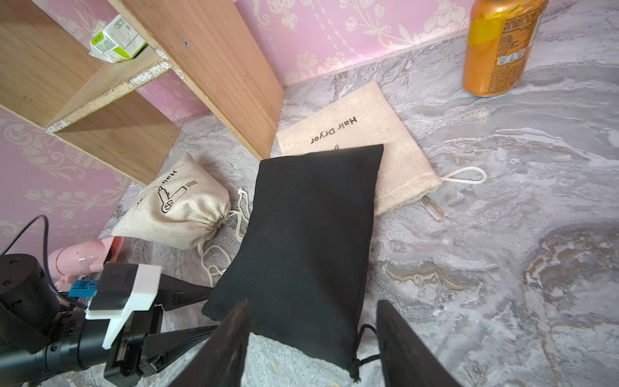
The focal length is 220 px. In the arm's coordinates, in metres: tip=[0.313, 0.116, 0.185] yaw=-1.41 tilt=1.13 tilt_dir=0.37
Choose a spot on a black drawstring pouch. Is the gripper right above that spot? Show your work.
Black drawstring pouch: pixel (297, 269)
Spot straight below the gripper: (378, 339)
Gap right in the image ≈ -0.059 m
Gap up in the image ≈ 0.053 m
Image right, in the arm's axes = (cos(yaw), sin(yaw)) = (cos(-1.41), sin(-1.41)) = (0.160, -0.987)
Image up, in the arm's axes = (-sin(yaw), cos(yaw)) = (0.987, 0.160)
Move = gap right · image right + gap up · image up = -0.059 · (0.160, -0.987) + 0.053 · (0.987, 0.160) = (0.043, 0.067) m
New position = tip + move = (0.313, 0.116) + (0.043, 0.067) = (0.356, 0.183) m
Length of the move = √(0.043² + 0.067²) = 0.080 m
Lined up (within 0.02 m)? 0.080 ≥ 0.02, so no
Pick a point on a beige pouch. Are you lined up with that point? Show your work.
Beige pouch: pixel (359, 121)
Spot straight below the gripper: (378, 339)
Gap right in the image ≈ 0.023 m, after correcting for the viewing angle (in raw pixels, the point is left of the landing spot)
Gap up in the image ≈ 0.296 m
Image right, in the arm's axes = (cos(yaw), sin(yaw)) = (cos(-1.41), sin(-1.41)) = (0.160, -0.987)
Image up, in the arm's axes = (-sin(yaw), cos(yaw)) = (0.987, 0.160)
Move = gap right · image right + gap up · image up = 0.023 · (0.160, -0.987) + 0.296 · (0.987, 0.160) = (0.296, 0.025) m
New position = tip + move = (0.313, 0.116) + (0.296, 0.025) = (0.609, 0.141) m
Length of the move = √(0.296² + 0.025²) = 0.297 m
Lined up (within 0.02 m)? 0.297 ≥ 0.02, so no
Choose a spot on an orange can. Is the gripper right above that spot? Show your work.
Orange can: pixel (504, 20)
Spot straight below the gripper: (378, 339)
Gap right in the image ≈ 0.189 m
Gap up in the image ≈ 0.249 m
Image right, in the arm's axes = (cos(yaw), sin(yaw)) = (cos(-1.41), sin(-1.41)) = (0.160, -0.987)
Image up, in the arm's axes = (-sin(yaw), cos(yaw)) = (0.987, 0.160)
Move = gap right · image right + gap up · image up = 0.189 · (0.160, -0.987) + 0.249 · (0.987, 0.160) = (0.276, -0.147) m
New position = tip + move = (0.313, 0.116) + (0.276, -0.147) = (0.589, -0.031) m
Length of the move = √(0.276² + (-0.147)²) = 0.313 m
Lined up (within 0.02 m)? 0.313 ≥ 0.02, so no
